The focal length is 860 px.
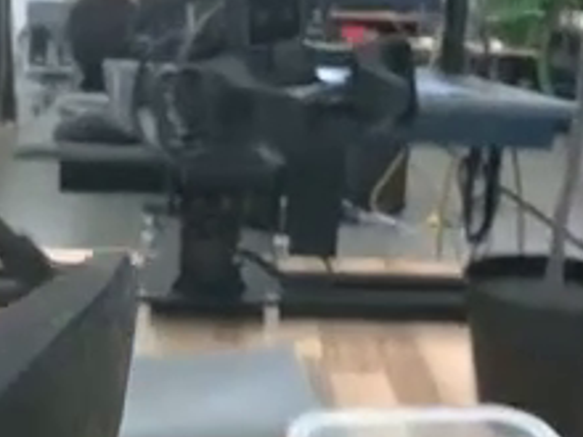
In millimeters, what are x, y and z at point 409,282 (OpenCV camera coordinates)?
(110, 57, 815)

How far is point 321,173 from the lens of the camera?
1184 mm

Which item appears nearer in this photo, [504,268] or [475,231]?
[504,268]

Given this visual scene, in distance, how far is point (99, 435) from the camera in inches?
3.71

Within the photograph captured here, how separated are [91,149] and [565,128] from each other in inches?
25.94

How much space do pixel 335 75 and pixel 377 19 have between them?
2.021 ft

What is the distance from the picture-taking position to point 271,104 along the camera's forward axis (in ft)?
1.694

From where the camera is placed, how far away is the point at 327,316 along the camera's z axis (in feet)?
2.506

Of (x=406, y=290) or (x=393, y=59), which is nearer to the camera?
(x=393, y=59)

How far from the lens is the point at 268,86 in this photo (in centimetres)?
52.4

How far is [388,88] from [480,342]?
17.7 centimetres

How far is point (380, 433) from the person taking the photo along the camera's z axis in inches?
16.12

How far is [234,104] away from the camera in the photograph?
1.723 ft

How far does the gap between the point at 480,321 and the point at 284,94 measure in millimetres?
196

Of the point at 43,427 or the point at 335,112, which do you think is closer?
the point at 43,427

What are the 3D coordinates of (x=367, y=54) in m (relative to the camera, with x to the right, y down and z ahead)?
(0.050, -0.108, 0.560)

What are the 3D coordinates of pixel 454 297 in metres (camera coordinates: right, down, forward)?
(0.145, 0.069, 0.782)

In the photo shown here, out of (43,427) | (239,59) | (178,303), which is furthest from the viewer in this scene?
(178,303)

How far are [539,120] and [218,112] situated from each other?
0.782 metres

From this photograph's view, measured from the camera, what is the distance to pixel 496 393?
0.577m

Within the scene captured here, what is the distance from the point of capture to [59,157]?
110.1cm

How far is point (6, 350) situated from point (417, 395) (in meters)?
0.572

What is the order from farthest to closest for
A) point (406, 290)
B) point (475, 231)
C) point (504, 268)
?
1. point (475, 231)
2. point (406, 290)
3. point (504, 268)
